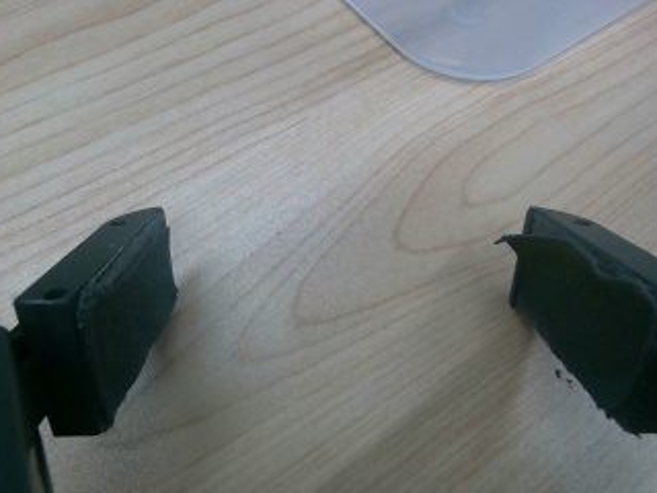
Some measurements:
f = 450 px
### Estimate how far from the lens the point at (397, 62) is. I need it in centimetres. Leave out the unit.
13.5

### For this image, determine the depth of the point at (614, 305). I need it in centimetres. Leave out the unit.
6.7

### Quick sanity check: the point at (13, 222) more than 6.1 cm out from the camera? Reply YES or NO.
YES

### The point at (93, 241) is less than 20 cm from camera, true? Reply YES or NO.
YES

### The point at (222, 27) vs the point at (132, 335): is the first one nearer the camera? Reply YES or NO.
NO

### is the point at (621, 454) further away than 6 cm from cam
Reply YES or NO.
YES

